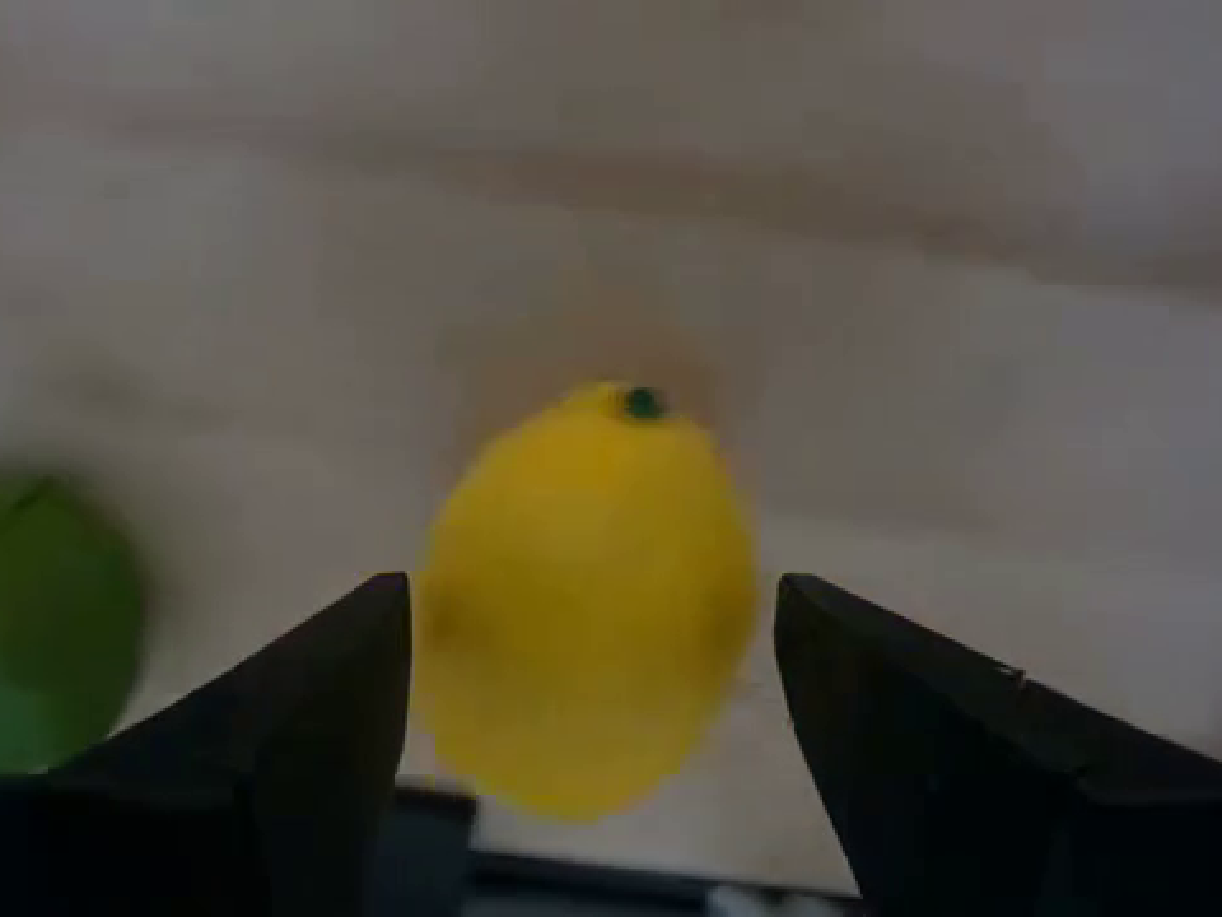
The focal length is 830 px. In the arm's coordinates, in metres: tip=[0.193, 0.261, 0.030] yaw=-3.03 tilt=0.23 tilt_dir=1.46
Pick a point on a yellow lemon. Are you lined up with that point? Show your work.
Yellow lemon: pixel (586, 599)
Spot straight below the gripper: (605, 604)
Offset right in the image ≈ -0.003 m
Offset up in the image ≈ 0.003 m
Image right, in the arm's axes = (cos(yaw), sin(yaw)) = (cos(-3.03), sin(-3.03)) = (-0.994, -0.111)
Image up, in the arm's axes = (-sin(yaw), cos(yaw)) = (0.111, -0.994)
Move = offset right × image right + offset up × image up = -0.003 × (-0.994, -0.111) + 0.003 × (0.111, -0.994) = (0.003, -0.003) m
New position = tip + move = (0.193, 0.261) + (0.003, -0.003) = (0.196, 0.258) m
Length of the move = √(0.003² + (-0.003)²) = 0.004 m
Lined up (within 0.02 m)? 0.004 < 0.02, so yes
